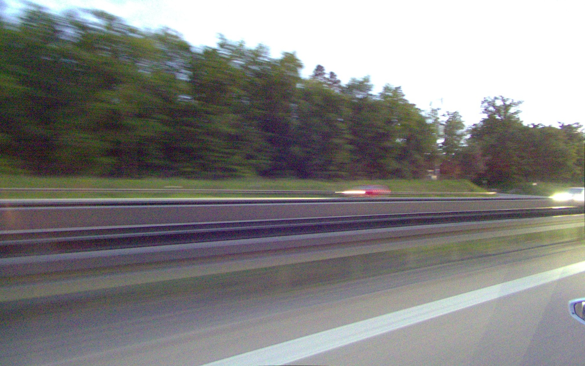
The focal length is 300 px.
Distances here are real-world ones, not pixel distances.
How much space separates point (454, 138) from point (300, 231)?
207 feet

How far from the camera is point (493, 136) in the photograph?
7991cm

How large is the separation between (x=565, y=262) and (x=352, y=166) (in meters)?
43.7

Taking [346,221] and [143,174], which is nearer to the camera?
[346,221]

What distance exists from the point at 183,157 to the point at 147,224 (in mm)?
37402

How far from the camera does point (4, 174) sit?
2898 cm

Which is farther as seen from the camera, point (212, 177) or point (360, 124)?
point (360, 124)

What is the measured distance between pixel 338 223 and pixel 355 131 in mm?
44279

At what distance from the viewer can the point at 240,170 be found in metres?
40.4

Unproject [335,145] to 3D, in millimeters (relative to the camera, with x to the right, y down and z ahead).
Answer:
(6349, -5928, 46615)

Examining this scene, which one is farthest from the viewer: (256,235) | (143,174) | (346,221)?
(143,174)

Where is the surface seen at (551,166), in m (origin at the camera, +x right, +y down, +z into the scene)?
(62.64, -4.27, 73.13)

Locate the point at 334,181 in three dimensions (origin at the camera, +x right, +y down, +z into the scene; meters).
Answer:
(6.00, -0.49, 45.89)

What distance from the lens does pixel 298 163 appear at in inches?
1897

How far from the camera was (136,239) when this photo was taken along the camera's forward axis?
4.36 metres

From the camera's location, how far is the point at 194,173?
3933cm

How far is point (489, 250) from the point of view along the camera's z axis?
7.24 metres

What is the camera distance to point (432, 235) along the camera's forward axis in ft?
17.2

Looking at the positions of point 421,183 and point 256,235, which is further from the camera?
point 421,183

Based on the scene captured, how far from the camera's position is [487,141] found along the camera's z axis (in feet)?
256

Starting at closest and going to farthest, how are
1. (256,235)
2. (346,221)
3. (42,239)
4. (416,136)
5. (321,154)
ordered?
1. (42,239)
2. (256,235)
3. (346,221)
4. (321,154)
5. (416,136)

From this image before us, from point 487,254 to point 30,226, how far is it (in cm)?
797

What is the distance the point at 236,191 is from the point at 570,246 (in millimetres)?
26659
